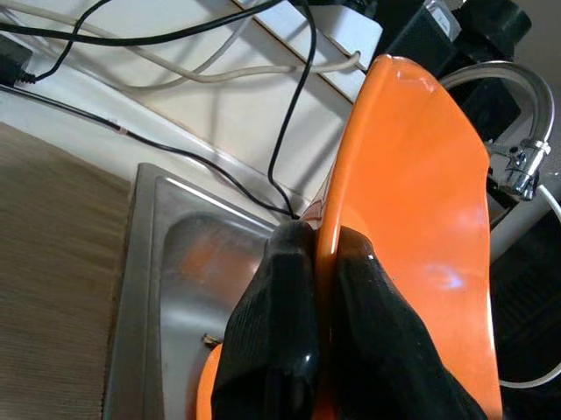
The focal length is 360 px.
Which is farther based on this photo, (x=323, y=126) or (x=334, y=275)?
(x=323, y=126)

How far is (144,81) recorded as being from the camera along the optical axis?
1.419ft

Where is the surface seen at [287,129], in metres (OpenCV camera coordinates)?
(0.006, -0.120, 0.522)

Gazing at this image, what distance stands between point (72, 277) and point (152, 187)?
6.54 inches

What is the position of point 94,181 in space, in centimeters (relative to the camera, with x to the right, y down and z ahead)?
(-16.9, -2.6, 31.7)

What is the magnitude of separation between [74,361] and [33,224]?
0.105 m

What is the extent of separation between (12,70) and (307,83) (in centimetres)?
33.1

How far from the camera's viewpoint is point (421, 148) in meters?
0.167

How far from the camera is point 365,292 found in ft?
0.216

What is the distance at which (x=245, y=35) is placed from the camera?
43.3 centimetres

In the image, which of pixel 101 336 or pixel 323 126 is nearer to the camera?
pixel 101 336

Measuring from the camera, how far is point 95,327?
8.07 inches

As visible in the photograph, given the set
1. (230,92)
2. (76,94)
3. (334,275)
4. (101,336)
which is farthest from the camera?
(230,92)

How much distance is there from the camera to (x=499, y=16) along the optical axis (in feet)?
2.028

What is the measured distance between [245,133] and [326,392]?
468mm

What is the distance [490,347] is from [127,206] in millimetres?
300

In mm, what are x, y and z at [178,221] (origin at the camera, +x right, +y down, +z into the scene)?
(-110, 12, 372)

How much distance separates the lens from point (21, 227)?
22.7cm

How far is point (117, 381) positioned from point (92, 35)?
1.168 feet

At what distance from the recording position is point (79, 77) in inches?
15.92

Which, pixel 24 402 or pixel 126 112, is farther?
pixel 126 112

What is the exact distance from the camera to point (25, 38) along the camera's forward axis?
35.5 centimetres

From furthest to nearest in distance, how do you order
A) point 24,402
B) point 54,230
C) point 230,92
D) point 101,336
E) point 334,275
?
point 230,92
point 54,230
point 101,336
point 24,402
point 334,275
